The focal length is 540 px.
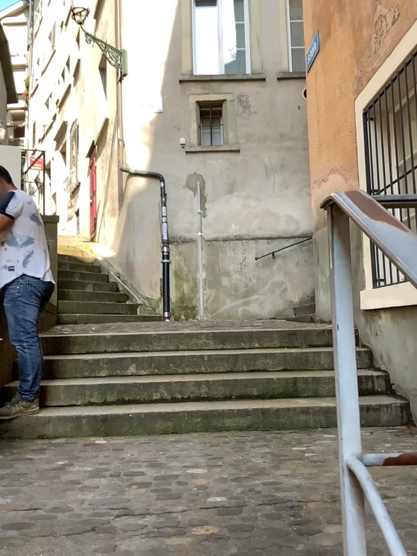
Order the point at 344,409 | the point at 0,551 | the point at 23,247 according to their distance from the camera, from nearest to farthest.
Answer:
1. the point at 344,409
2. the point at 0,551
3. the point at 23,247

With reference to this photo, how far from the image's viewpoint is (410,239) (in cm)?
63

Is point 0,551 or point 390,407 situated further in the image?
point 390,407

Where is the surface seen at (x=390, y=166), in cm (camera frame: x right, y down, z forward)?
(139, -85, 407)

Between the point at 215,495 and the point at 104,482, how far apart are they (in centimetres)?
54

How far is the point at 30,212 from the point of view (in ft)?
11.5

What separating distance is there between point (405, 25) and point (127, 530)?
327 centimetres

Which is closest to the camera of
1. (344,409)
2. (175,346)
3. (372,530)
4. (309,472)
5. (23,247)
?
(344,409)

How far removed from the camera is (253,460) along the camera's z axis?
8.80 ft

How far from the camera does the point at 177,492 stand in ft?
7.32

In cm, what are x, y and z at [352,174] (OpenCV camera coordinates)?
(125, -90, 467)

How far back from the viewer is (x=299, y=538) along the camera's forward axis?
5.66 feet

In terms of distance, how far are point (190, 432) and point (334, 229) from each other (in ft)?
8.72

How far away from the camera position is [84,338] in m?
4.37

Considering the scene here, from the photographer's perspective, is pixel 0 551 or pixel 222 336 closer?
pixel 0 551

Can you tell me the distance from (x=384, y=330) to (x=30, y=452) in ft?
7.98

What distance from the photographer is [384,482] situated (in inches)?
89.7

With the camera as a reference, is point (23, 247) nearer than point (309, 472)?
No

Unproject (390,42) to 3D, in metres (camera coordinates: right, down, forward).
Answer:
(1.24, -1.60, 3.61)

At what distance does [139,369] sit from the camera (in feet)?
13.5

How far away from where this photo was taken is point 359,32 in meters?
4.20

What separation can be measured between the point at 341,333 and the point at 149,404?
2.93 m

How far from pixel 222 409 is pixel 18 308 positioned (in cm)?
148
